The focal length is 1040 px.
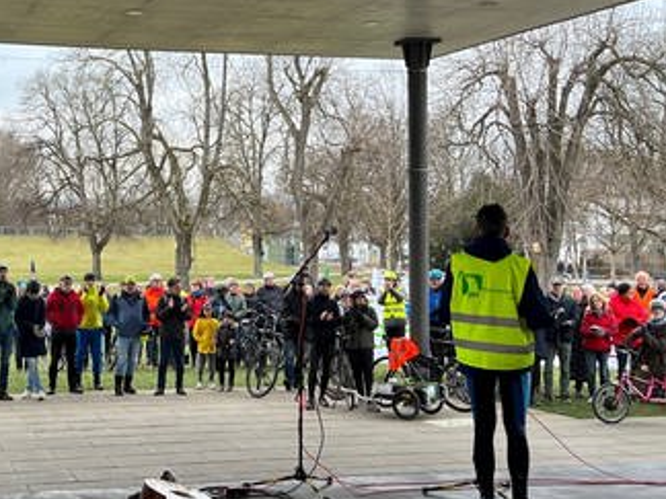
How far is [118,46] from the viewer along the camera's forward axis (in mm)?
13382

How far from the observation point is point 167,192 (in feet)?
120

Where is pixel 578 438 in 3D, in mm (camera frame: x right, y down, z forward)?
(2509, 1969, 11270)

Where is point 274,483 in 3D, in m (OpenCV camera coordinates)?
(-0.41, 1.62, 7.17)

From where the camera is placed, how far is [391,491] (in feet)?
23.3

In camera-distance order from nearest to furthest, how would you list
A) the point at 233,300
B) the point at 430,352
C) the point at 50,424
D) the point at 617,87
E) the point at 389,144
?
the point at 50,424
the point at 430,352
the point at 233,300
the point at 617,87
the point at 389,144

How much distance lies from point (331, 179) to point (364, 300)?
77.2ft

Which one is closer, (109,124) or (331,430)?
(331,430)

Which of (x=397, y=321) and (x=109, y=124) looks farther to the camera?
(x=109, y=124)

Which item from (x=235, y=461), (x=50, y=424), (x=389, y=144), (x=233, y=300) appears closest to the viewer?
(x=235, y=461)

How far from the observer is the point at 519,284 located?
20.0ft

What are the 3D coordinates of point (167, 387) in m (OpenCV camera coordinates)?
(-2.48, 2.07, 15.44)

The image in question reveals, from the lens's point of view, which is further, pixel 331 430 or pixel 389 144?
pixel 389 144

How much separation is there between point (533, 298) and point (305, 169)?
103ft

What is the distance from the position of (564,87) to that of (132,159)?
52.8ft

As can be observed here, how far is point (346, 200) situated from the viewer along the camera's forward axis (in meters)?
37.0

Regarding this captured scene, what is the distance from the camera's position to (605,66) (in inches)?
1074

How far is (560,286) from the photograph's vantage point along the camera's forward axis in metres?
16.3

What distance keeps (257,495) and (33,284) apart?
7.41 meters

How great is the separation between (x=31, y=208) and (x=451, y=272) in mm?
32942

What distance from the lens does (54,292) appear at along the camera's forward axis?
13.9 metres

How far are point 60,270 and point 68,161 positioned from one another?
7.90 metres

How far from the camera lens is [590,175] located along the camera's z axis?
95.2 ft
